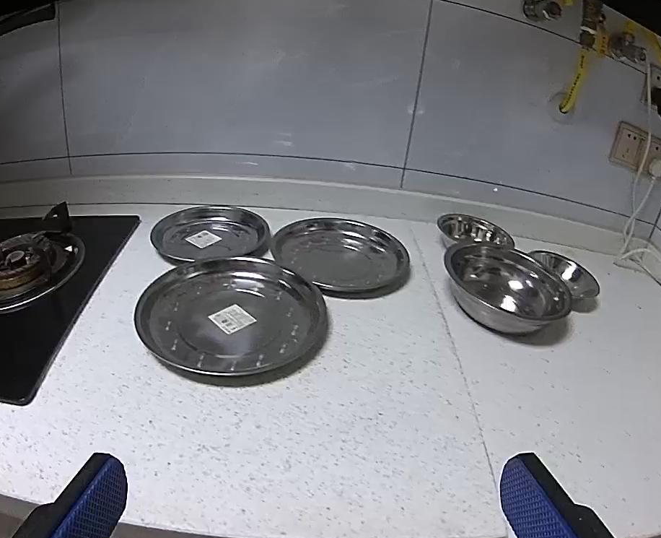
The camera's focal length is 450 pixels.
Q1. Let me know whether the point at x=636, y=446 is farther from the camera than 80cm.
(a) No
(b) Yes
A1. a

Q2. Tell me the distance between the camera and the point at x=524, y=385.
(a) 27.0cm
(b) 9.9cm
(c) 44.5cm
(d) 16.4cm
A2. c

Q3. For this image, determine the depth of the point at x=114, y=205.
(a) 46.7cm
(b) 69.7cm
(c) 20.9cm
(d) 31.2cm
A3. b

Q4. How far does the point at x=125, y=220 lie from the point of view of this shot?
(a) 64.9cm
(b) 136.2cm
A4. a

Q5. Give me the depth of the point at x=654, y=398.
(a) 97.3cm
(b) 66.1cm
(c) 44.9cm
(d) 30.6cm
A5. c

